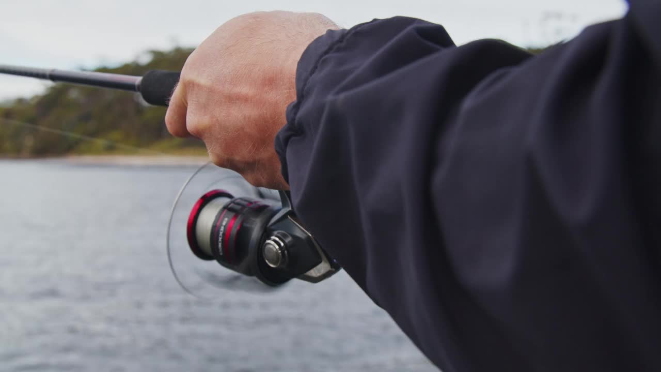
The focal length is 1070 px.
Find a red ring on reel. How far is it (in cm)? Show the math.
Location: (195, 220)
Edge pixels: (193, 253), (211, 190)
Span in the image = sqrt((211 - 193)**2 + (253 - 190)**2) = 66 px
Real span ~ 4.6 cm
Depth = focal length * real span / span in the image = 1070 * 4.6 / 66 = 74.6 cm
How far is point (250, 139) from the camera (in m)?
0.554
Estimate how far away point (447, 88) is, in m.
0.428
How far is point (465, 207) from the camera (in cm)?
41.6
